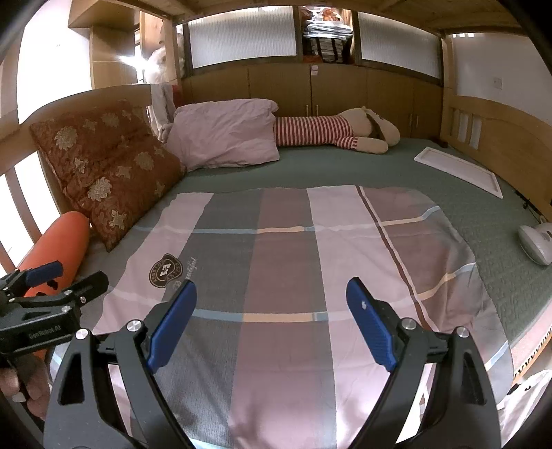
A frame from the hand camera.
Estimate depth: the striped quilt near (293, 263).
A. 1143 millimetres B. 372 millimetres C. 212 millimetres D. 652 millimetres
B. 372 millimetres
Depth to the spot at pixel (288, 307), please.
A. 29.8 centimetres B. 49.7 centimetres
A. 29.8 centimetres
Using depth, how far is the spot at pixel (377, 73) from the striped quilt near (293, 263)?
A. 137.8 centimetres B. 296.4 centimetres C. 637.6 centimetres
A. 137.8 centimetres
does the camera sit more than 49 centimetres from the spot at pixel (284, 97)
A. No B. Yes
B. Yes
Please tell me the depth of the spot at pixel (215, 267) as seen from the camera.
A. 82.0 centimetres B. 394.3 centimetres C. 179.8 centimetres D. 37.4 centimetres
D. 37.4 centimetres
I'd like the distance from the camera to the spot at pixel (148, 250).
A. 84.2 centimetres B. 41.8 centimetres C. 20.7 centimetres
B. 41.8 centimetres
